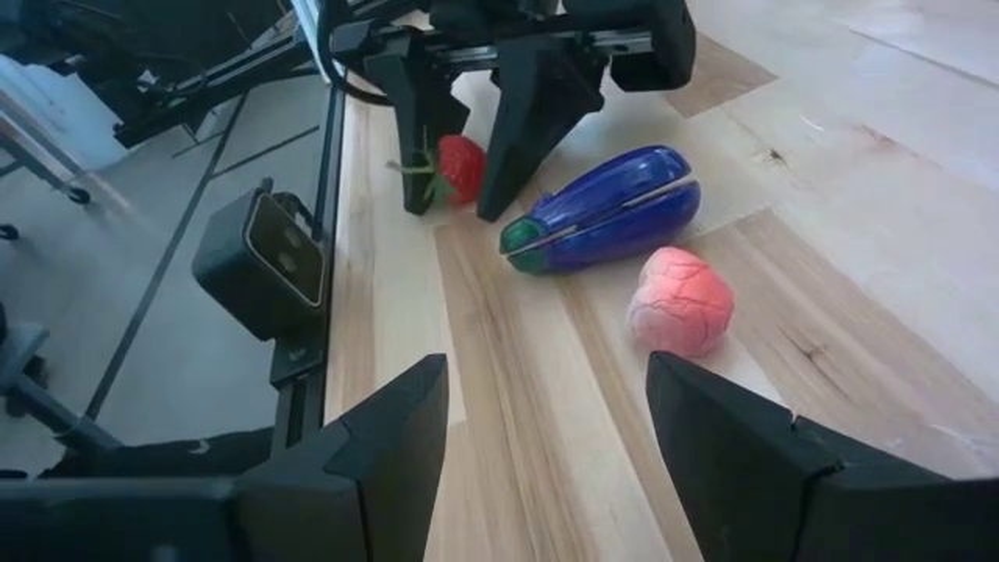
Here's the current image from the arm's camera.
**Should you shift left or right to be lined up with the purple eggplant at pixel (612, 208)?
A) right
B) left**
A

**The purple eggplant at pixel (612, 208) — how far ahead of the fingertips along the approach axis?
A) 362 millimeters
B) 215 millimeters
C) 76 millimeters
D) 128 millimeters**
C

